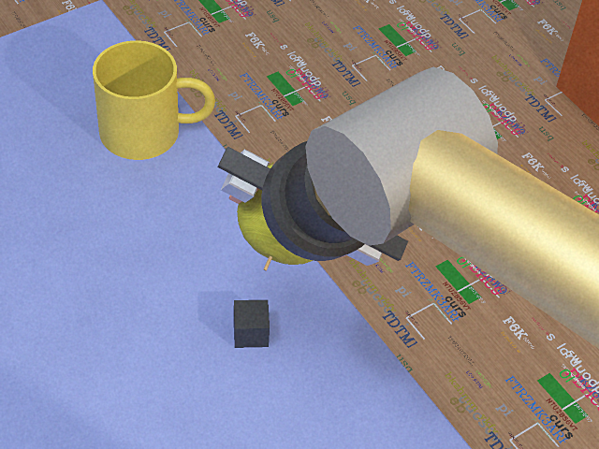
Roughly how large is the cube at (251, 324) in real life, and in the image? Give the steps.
Actual span ≈ 4.2 cm
Endpoints: (250, 301), (252, 347)
Apparent span = √((252 - 250)² + (347 - 301)²) = 46 px
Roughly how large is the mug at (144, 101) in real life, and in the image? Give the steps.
Actual span ≈ 11.4 cm
Endpoints: (102, 51), (176, 139)
Apparent span = √((176 - 102)² + (139 - 51)²) = 115 px
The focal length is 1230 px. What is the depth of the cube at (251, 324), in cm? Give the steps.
Distance = focal length · actual span / apparent span = 1230 · 4.2 / 46 = 112.3 cm
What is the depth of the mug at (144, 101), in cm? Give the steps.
Distance = focal length · actual span / apparent span = 1230 · 11.4 / 115 = 121.9 cm
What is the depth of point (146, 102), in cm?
115.6
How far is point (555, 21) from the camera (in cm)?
243.1
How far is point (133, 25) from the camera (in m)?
2.356
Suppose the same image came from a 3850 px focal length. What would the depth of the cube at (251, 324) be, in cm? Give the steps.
Distance = focal length · actual span / apparent span = 3850 · 4.2 / 46 = 351.5 cm
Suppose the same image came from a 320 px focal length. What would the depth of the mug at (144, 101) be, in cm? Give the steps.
Distance = focal length · actual span / apparent span = 320 · 11.4 / 115 = 31.7 cm
